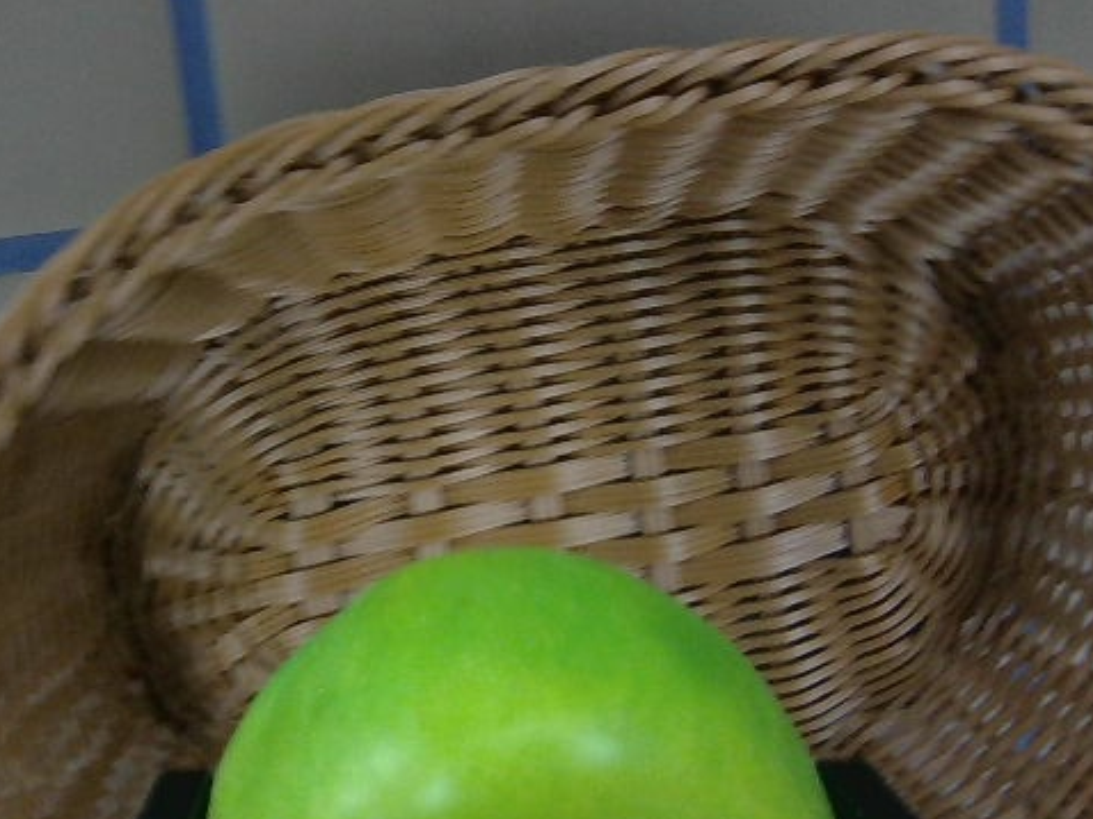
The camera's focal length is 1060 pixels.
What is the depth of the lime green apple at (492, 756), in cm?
15.3
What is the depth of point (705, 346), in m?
0.307
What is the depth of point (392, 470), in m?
0.301
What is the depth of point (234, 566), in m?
0.301
